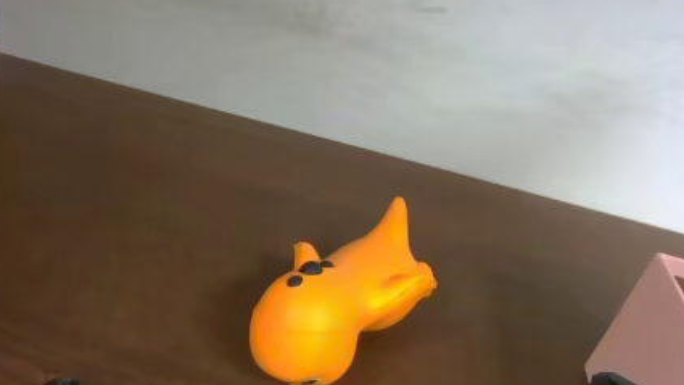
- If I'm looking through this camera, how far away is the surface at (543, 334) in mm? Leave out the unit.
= 394
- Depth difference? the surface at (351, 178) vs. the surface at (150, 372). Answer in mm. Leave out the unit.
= 266
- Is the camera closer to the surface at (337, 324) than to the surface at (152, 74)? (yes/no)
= Yes
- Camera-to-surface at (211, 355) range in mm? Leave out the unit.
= 312
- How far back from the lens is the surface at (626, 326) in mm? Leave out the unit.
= 326
